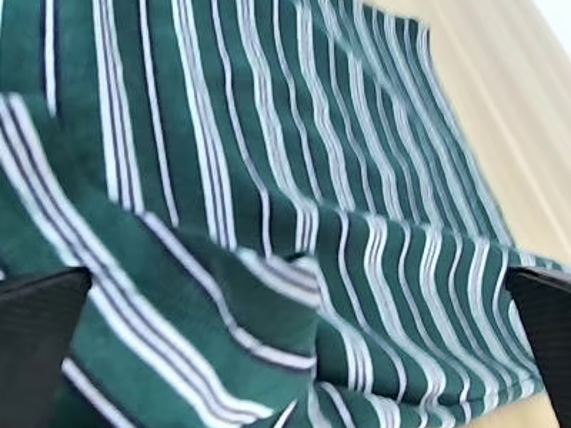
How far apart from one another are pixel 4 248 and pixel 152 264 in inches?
1.70

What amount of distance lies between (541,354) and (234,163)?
0.474 feet

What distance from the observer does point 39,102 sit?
151 mm

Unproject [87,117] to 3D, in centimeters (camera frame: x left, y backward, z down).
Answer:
(7.6, -16.5, -3.7)

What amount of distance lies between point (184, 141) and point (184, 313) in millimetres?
83

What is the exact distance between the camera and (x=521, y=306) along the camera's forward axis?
0.313 ft

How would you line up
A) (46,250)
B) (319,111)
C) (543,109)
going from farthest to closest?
(543,109), (319,111), (46,250)

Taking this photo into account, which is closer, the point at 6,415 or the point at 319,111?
the point at 6,415

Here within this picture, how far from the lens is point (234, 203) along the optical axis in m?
0.187

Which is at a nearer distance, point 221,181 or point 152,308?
point 152,308

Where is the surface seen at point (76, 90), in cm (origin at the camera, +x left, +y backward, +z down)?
(8.1, -16.8, -4.8)

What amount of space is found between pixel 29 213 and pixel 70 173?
0.069 feet

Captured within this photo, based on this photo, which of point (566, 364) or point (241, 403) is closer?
point (566, 364)

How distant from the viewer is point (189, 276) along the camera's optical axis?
0.144 metres

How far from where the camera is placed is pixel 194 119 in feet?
0.659

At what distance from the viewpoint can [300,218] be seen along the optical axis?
0.662ft

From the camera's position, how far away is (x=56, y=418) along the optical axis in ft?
0.366

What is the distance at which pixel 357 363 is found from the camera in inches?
7.33

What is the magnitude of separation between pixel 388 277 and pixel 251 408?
4.80 inches

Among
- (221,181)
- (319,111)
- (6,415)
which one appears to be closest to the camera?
(6,415)

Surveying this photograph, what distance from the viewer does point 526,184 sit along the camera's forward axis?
16.80 inches

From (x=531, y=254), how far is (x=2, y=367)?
38.4 cm

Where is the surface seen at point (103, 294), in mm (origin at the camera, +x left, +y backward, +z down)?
(57, -131, 25)
